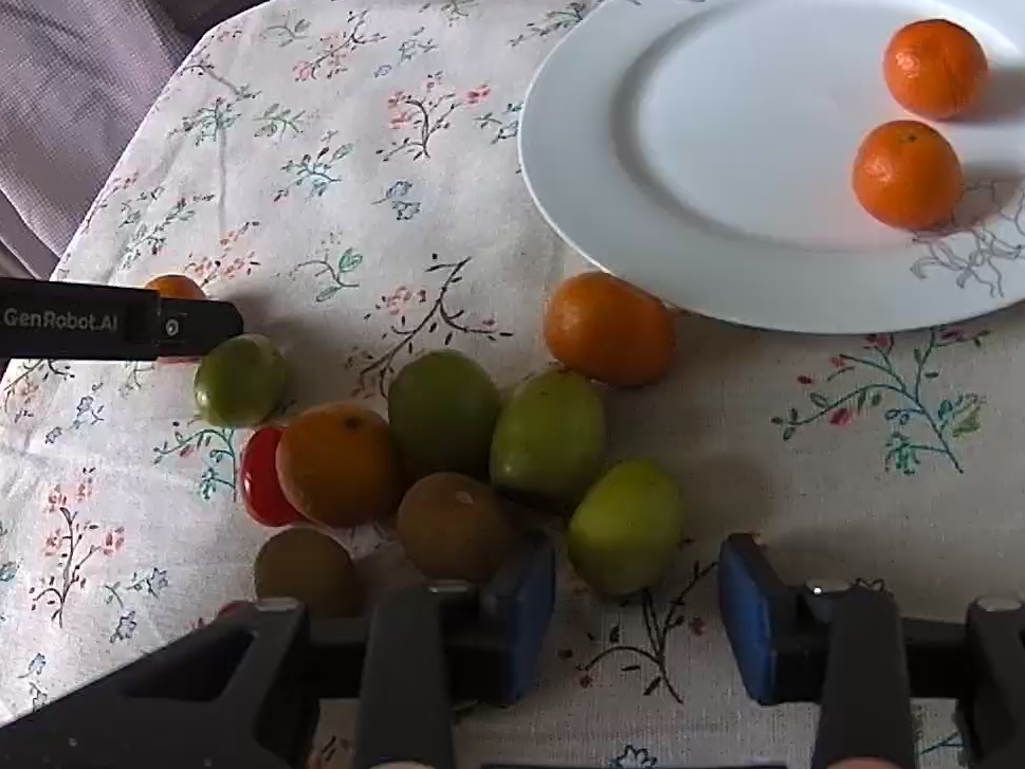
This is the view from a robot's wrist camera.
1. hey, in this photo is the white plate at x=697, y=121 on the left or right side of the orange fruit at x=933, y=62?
left
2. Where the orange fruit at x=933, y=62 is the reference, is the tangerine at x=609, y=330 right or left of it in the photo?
left
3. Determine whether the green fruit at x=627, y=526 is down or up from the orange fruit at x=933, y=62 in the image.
down
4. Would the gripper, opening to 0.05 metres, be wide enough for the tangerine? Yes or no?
yes
